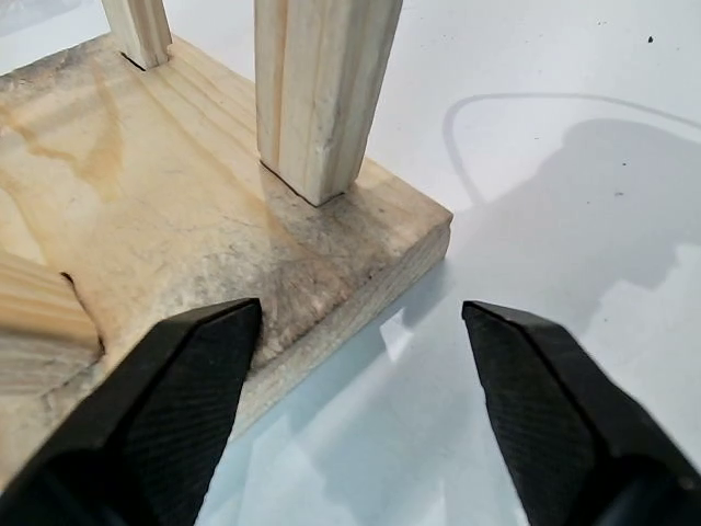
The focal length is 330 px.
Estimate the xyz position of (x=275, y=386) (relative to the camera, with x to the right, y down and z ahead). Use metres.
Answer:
(-0.025, 0.031, 0.102)

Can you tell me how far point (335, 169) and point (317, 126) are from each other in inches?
0.63

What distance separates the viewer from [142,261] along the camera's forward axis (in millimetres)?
105

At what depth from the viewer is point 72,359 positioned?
84 millimetres

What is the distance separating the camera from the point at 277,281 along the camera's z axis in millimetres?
104

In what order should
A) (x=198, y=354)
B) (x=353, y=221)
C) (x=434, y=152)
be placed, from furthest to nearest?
(x=434, y=152) > (x=353, y=221) > (x=198, y=354)

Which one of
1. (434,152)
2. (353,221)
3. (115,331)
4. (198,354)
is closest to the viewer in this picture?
(198,354)

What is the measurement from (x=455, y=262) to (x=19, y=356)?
5.28 inches

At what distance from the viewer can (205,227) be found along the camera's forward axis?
112 mm

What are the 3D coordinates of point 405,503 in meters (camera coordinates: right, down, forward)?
(0.014, 0.063, 0.096)

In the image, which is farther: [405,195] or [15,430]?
[405,195]

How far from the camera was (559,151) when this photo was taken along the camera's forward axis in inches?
6.56

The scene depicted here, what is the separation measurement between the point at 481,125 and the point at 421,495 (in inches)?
7.02

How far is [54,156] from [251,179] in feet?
0.28

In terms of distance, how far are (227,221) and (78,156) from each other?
0.08m

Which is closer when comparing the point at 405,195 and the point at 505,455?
the point at 505,455

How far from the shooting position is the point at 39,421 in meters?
0.08

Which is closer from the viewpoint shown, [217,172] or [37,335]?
[37,335]

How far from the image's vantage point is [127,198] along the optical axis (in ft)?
0.39

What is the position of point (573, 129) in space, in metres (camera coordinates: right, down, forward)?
(0.114, -0.082, 0.175)

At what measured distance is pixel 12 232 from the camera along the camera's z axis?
0.369 ft

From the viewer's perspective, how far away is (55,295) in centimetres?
9.0

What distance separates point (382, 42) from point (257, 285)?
77mm
